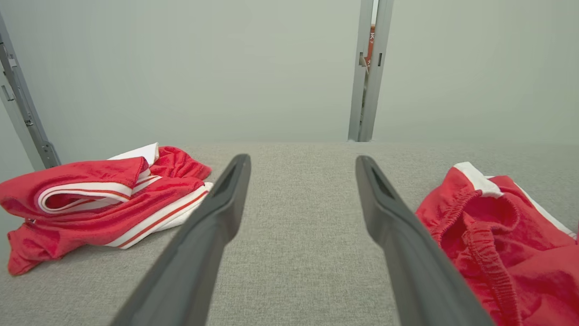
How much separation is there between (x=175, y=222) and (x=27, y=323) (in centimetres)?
14.2

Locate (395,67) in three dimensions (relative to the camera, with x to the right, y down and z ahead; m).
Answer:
(0.291, -0.263, 0.704)

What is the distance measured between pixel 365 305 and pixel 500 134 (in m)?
0.86

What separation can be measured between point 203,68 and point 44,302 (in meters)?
0.61

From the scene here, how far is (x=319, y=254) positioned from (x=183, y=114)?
2.153 ft

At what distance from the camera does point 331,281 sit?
239mm

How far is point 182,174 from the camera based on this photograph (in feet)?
1.19

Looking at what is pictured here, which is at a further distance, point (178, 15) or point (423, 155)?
point (178, 15)

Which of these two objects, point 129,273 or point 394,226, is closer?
point 394,226

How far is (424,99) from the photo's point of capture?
0.75 metres

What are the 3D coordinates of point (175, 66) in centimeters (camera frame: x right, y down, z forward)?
(-31.2, -26.4, 70.5)

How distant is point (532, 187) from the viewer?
0.35 m

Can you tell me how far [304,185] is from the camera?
14.13 inches

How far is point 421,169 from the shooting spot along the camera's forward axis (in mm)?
397

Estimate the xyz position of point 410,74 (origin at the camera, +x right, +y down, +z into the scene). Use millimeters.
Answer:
(338, -247, 712)

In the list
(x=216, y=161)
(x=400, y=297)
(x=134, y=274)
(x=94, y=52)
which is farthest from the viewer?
(x=94, y=52)

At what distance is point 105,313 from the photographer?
217 millimetres

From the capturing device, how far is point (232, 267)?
0.826 feet

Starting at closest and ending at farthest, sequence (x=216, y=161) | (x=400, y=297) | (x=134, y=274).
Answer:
(x=400, y=297) → (x=134, y=274) → (x=216, y=161)

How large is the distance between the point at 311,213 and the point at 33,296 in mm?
279

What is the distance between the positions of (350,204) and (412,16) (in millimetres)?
583

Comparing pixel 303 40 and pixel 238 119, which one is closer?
pixel 303 40

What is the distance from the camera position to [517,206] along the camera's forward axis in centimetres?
23.2
